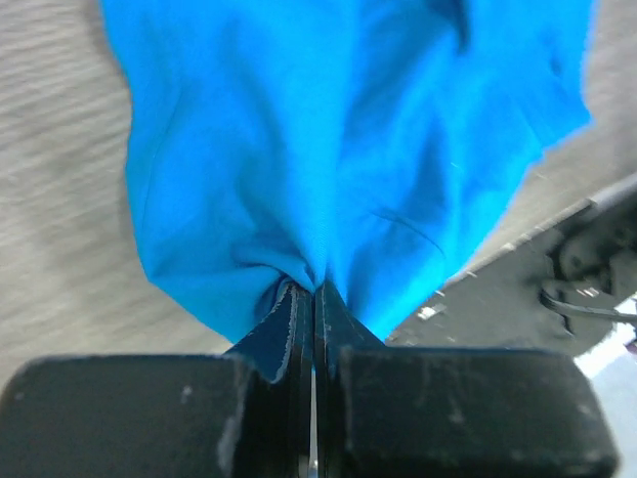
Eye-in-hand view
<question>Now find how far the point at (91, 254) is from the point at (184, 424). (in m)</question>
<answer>My estimate is 0.140 m.</answer>
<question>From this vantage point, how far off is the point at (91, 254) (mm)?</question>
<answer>The depth is 149 mm.</answer>
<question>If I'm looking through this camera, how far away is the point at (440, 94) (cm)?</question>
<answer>18.1 cm or so.</answer>
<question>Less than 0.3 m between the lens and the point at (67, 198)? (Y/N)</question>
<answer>Y</answer>
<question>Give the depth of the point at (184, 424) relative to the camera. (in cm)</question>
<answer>3.1 cm or so.</answer>
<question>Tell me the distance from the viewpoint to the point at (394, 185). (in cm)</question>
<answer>Close to 18.3 cm.</answer>
